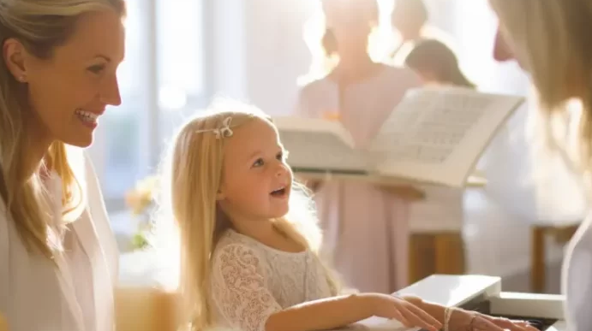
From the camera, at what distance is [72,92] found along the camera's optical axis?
5.44ft

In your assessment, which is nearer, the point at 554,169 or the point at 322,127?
the point at 554,169

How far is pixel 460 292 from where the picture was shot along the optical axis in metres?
1.93

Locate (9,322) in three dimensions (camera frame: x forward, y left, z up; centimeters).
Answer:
(156, 47, -26)

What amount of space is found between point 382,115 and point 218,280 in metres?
1.39

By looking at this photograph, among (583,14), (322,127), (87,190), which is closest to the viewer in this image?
(583,14)

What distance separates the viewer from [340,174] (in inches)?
114

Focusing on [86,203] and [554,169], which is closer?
[554,169]

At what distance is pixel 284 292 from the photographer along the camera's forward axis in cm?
203

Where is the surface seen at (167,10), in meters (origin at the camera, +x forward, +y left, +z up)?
(5.08, 0.68, 0.83)

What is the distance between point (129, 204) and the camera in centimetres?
323

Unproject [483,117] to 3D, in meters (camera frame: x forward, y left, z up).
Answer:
(2.85, -0.56, 0.14)

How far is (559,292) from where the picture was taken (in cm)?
602

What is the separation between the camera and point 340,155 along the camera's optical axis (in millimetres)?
2899

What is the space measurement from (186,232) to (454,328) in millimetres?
661

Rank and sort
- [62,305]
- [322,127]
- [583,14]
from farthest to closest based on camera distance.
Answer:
[322,127]
[62,305]
[583,14]

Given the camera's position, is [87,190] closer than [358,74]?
Yes

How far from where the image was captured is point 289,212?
2.24m

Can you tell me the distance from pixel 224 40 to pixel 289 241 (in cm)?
327

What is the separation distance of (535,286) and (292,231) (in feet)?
12.7

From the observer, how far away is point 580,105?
3.76ft

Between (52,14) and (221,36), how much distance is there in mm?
3741

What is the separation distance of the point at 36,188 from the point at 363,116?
1675 millimetres
